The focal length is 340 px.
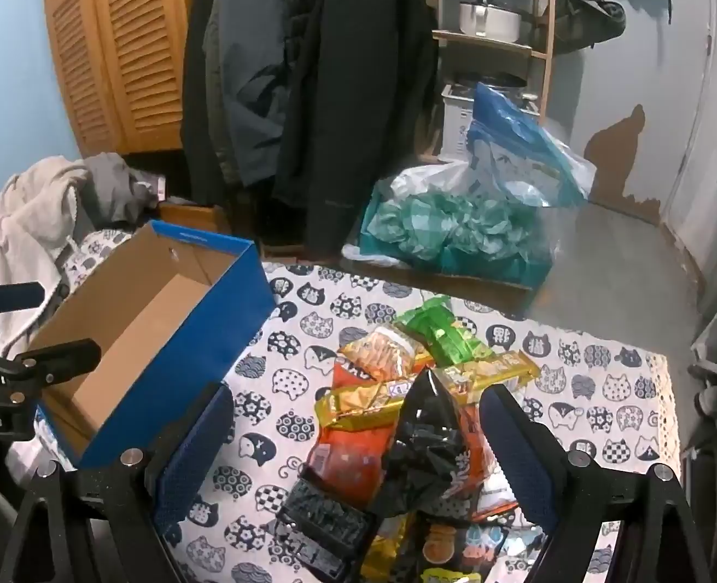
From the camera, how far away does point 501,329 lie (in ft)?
1.33

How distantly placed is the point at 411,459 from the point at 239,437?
20.9 centimetres

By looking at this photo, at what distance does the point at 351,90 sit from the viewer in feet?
1.52

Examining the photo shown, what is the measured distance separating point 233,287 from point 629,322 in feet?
3.88

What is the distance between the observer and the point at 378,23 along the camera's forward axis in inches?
15.87

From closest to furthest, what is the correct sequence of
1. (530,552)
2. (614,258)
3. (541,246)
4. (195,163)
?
(530,552) → (541,246) → (195,163) → (614,258)

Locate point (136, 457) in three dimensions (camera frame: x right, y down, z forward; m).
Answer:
(-0.057, 0.042, 0.065)

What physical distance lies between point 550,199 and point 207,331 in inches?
18.99

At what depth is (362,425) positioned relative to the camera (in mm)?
298

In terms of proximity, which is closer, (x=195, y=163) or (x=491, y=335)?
(x=491, y=335)

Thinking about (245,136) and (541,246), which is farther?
(245,136)

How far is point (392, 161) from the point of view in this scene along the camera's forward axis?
0.64 meters

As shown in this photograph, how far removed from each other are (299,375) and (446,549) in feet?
0.82

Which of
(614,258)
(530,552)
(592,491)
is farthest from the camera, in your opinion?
(614,258)

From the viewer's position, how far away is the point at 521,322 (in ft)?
1.33

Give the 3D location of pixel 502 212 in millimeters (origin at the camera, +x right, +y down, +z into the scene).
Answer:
(222, -122, 479)

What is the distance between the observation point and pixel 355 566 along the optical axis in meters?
0.20

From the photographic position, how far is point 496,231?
0.48 meters

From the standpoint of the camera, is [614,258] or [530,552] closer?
[530,552]

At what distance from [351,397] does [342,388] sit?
0.02m

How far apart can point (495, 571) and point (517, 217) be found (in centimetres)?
47.8

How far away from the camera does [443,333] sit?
363mm

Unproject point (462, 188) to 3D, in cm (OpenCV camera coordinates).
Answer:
(21.0, -20.8, 63.8)
